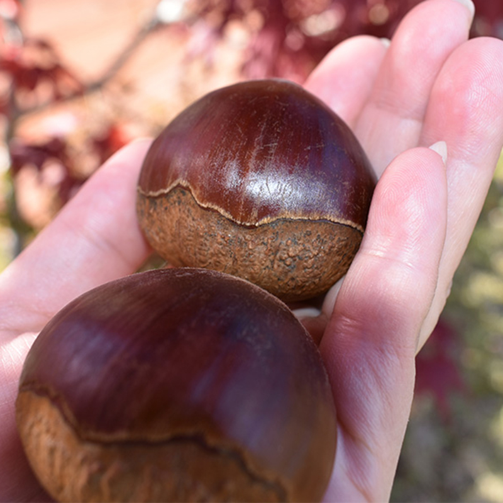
the glossy brown chestnut at column 258, row 189 real width: 1.6in.
the glossy brown chestnut at column 258, row 189 z distance from camera: 5.2in.
